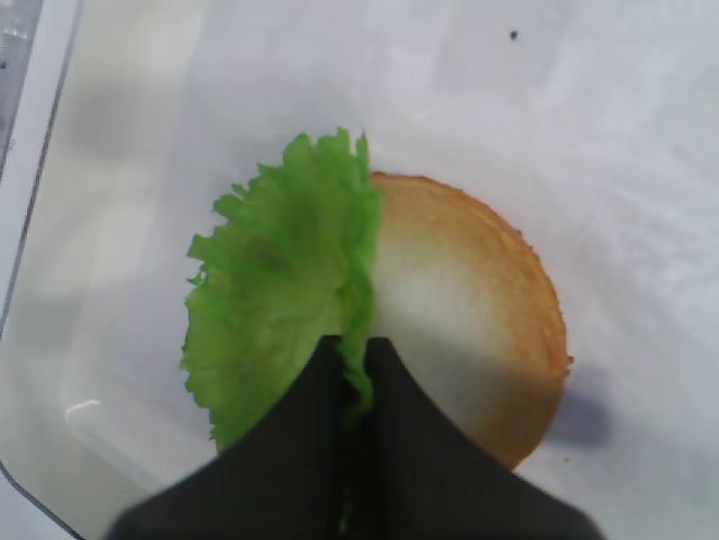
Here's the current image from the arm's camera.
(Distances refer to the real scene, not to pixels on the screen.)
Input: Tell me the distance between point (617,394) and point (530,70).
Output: 0.09 metres.
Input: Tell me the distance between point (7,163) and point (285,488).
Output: 0.22 metres.
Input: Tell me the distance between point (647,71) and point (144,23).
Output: 0.15 metres.
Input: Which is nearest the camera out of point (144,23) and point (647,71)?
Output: Point (647,71).
